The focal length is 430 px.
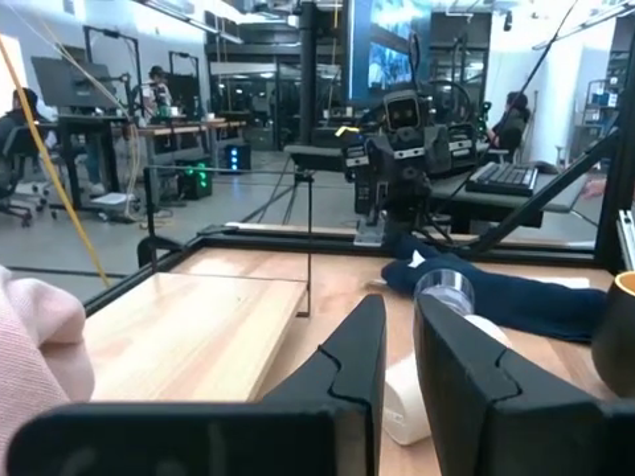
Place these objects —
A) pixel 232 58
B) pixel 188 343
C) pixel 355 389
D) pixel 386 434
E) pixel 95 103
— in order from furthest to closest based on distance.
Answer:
pixel 232 58 > pixel 95 103 > pixel 188 343 > pixel 386 434 > pixel 355 389

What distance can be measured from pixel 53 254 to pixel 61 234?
56.8 centimetres

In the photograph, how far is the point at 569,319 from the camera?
19.24 inches

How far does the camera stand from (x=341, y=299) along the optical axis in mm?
599

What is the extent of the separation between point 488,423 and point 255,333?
1.234 feet

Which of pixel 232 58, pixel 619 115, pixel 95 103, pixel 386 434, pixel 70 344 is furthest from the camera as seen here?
pixel 232 58

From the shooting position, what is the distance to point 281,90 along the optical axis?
536.7 cm

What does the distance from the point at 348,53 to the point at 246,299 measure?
33.01 inches

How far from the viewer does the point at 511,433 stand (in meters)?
0.05

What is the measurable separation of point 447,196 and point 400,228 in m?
0.33

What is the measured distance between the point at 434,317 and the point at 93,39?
583.8 centimetres

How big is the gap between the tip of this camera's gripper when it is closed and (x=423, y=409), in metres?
0.24

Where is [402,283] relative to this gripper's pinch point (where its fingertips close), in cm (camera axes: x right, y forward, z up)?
(10.0, 48.9, -4.4)

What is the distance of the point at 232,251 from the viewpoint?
0.80m

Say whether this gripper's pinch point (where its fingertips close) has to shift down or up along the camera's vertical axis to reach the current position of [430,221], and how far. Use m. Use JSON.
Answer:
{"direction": "up", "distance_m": 0.051}

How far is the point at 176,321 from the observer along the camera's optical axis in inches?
17.43

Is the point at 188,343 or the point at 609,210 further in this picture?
the point at 609,210

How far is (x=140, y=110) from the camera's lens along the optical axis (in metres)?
4.92

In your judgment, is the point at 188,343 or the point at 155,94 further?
the point at 155,94

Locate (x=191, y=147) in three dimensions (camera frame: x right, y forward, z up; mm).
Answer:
(-1528, 5428, 1107)

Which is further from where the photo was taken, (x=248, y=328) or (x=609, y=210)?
(x=609, y=210)

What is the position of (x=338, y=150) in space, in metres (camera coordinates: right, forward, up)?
(0.061, 1.221, 0.250)

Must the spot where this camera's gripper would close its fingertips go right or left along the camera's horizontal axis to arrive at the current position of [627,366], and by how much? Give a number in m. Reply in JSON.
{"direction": "right", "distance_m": 0.250}

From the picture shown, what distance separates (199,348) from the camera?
0.39 meters

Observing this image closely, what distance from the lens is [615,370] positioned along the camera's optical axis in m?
0.36

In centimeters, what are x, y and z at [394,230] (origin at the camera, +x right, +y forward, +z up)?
(14.2, 77.0, 1.3)

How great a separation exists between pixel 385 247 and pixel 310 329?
305mm
